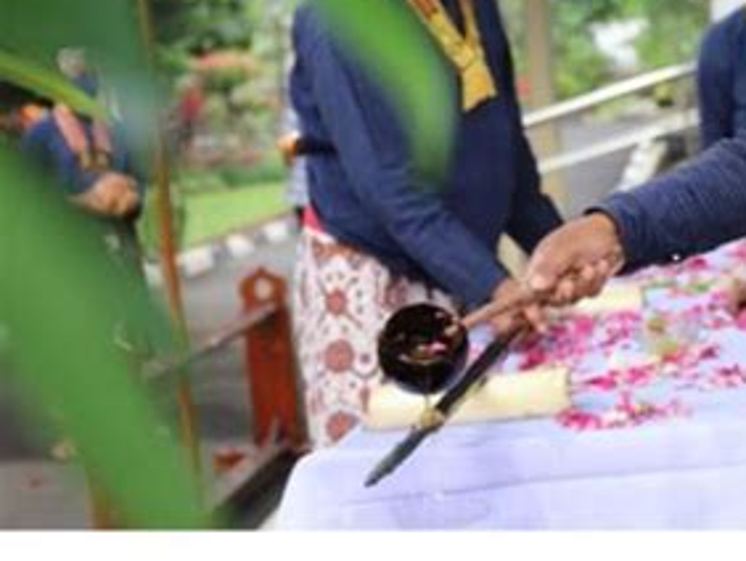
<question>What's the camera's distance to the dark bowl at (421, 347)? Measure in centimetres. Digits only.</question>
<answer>339.4</answer>
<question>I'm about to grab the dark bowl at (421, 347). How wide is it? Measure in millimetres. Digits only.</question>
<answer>138</answer>
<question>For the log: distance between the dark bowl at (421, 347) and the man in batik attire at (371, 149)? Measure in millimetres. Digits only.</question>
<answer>687</answer>
